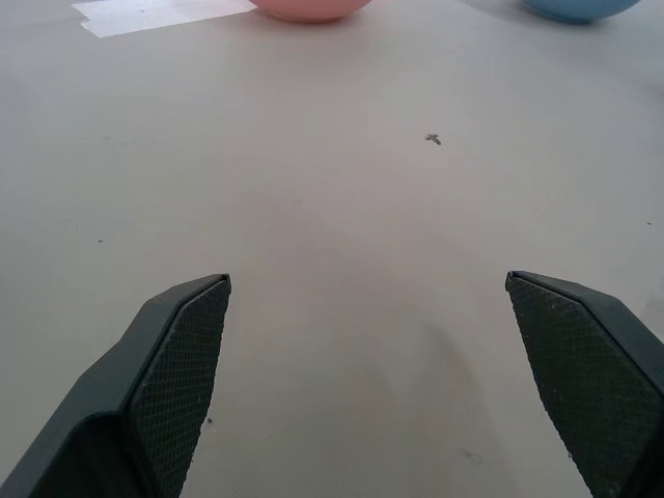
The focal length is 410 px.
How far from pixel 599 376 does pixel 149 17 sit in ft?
1.192

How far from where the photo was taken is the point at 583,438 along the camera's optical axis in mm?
72

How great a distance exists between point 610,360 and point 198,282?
81mm

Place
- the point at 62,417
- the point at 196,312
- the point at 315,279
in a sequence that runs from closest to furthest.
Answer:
the point at 62,417 < the point at 196,312 < the point at 315,279

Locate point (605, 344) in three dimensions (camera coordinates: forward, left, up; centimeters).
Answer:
(6.7, -4.5, -1.5)

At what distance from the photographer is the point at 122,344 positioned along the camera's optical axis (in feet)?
0.219

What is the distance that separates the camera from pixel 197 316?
8.1 cm

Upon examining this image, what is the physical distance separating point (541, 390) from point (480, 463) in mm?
24

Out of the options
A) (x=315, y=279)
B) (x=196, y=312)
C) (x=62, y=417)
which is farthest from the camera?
(x=315, y=279)

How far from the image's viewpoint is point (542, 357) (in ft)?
0.289

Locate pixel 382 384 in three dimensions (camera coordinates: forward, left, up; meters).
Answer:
(0.116, -0.014, -0.038)

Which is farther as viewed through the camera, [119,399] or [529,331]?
[529,331]

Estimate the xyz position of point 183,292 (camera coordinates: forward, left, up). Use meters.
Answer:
(0.084, 0.031, -0.008)

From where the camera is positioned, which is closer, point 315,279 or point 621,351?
point 621,351

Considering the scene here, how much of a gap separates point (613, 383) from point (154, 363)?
0.073 meters

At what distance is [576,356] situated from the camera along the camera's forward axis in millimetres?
75

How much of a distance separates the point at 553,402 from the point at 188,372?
0.237 ft

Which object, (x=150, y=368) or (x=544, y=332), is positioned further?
(x=544, y=332)

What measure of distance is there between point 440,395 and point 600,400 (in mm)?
51

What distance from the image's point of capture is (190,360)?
7.5 cm

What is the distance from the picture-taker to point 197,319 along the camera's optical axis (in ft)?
0.267

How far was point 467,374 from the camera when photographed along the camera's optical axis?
4.66 inches

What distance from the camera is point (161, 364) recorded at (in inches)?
2.54
